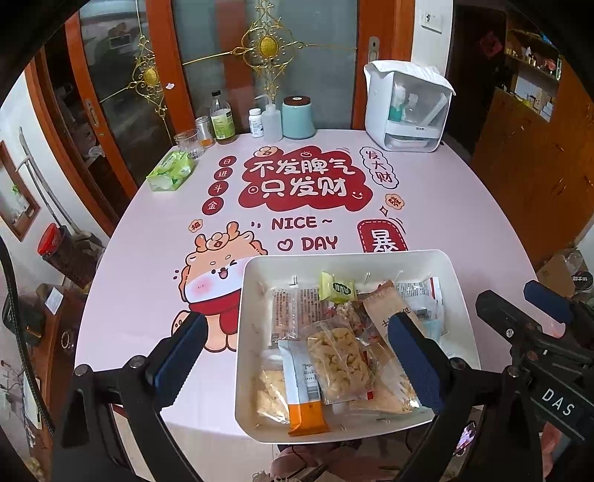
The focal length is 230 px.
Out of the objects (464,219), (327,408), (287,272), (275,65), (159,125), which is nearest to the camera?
(327,408)

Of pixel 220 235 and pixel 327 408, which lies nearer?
pixel 327 408

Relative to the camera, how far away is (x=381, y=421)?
22.3 cm

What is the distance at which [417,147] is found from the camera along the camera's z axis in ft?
2.04

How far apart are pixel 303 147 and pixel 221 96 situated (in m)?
0.32

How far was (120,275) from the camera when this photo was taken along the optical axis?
1.313 feet

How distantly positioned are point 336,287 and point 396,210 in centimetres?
27.2

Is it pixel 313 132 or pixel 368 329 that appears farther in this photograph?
pixel 313 132

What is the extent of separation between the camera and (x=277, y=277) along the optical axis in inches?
13.88

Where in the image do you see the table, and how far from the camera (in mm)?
(446,208), 483 mm

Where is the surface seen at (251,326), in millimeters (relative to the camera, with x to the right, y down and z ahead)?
(-60, 103, 297)

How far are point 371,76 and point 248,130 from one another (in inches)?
18.88

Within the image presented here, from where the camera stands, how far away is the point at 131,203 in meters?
0.55

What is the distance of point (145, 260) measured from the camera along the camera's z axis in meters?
0.42

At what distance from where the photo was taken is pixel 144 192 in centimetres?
57.1

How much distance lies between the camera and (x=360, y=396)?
0.24 meters

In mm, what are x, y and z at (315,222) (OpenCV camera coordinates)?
(40, -59, 463)

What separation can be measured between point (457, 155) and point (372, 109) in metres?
0.39
